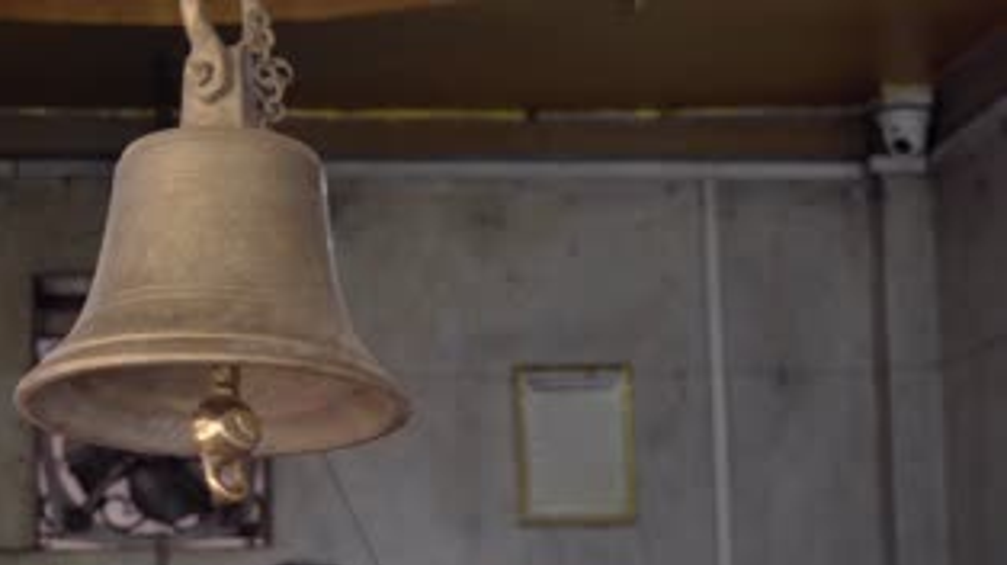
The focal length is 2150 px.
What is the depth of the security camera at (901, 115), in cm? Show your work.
Edges: (904, 83), (904, 156)
Real span: about 22.2 cm
Span in pixels = 156 - 83 = 73 px
Distance = focal length * real span / span in pixels = 2150 * 22.2 / 73 = 653.8 cm
